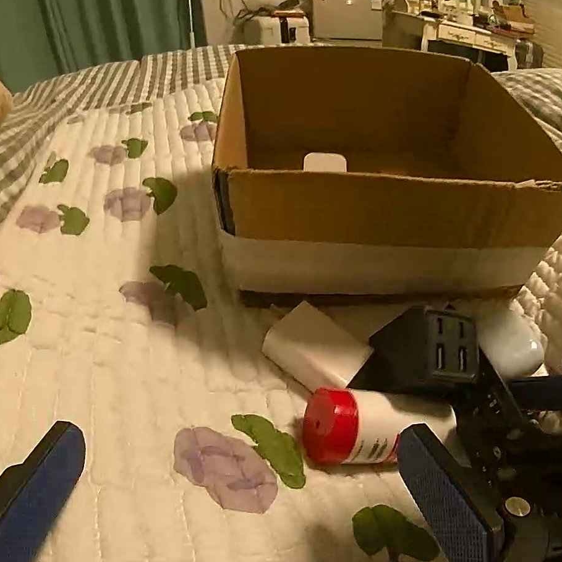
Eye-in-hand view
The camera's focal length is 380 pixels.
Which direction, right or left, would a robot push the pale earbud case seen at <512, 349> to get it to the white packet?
left
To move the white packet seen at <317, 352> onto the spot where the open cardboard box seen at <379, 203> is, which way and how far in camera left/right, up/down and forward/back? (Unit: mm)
25 right; 74 up; 36 back
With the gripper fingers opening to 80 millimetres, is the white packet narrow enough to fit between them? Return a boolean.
True
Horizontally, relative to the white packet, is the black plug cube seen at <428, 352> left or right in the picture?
right
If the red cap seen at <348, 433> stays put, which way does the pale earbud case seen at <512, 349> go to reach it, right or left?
left
